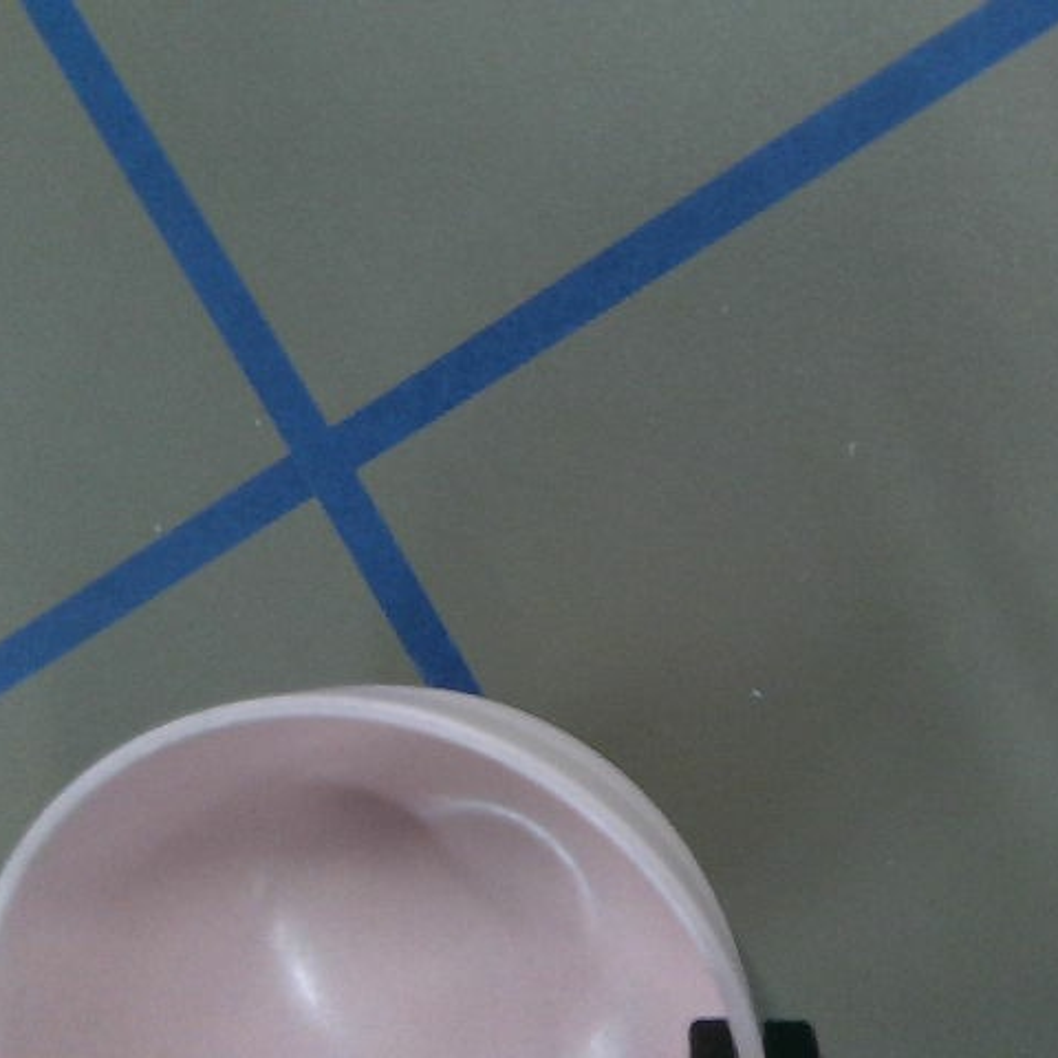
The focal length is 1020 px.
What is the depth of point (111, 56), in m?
0.203
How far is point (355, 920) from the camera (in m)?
0.196
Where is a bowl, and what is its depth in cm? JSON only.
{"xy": [355, 871], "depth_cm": 19.5}
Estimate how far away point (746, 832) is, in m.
0.199
